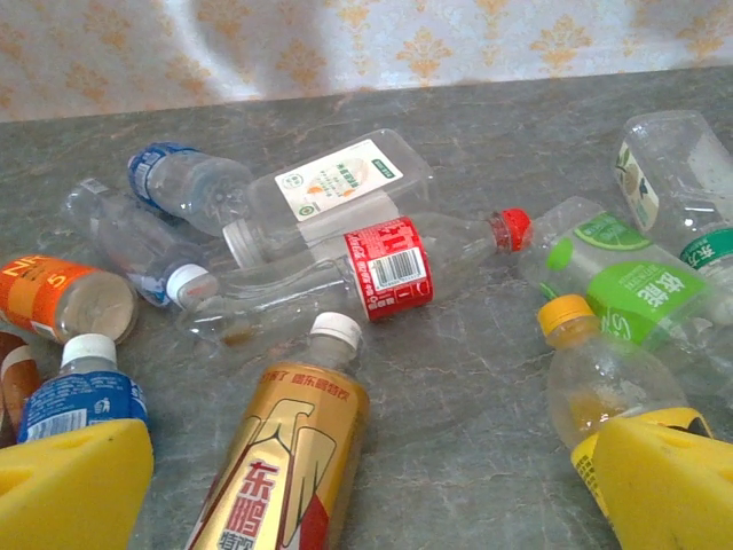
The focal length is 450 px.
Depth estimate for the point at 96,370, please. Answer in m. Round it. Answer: About 0.27m.
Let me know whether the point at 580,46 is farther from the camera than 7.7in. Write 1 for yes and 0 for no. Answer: 1
